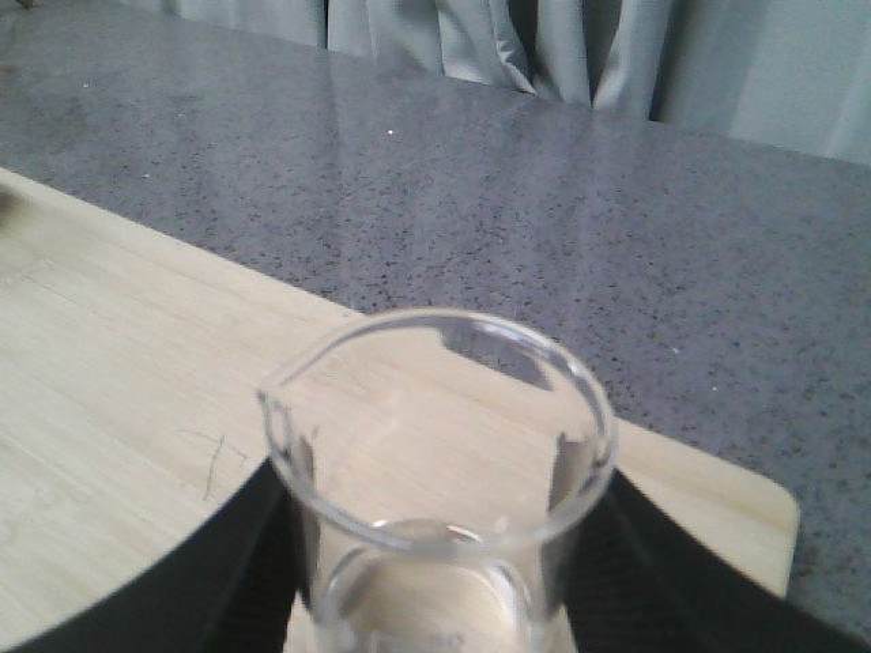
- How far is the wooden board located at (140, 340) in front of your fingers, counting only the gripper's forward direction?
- 8.6 cm
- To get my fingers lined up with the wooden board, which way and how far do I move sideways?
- left: 8.8 cm
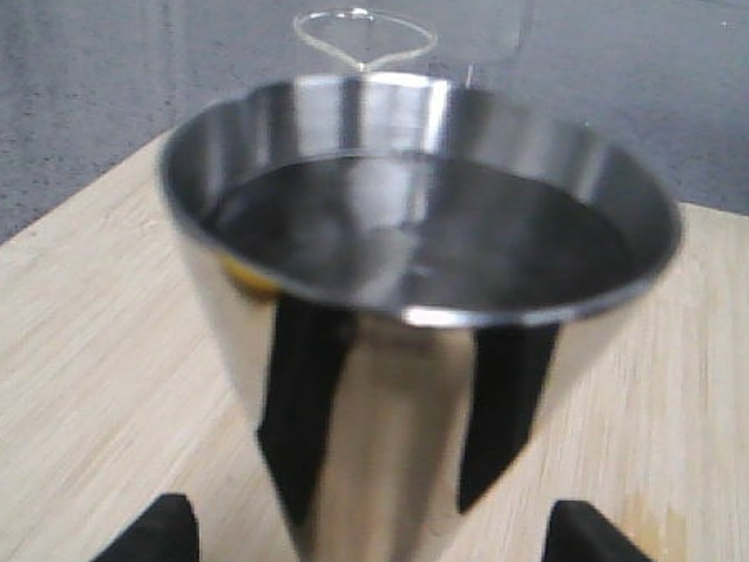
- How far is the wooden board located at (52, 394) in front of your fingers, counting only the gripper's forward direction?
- 9.4 cm
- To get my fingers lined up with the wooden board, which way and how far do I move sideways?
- left: 8.1 cm
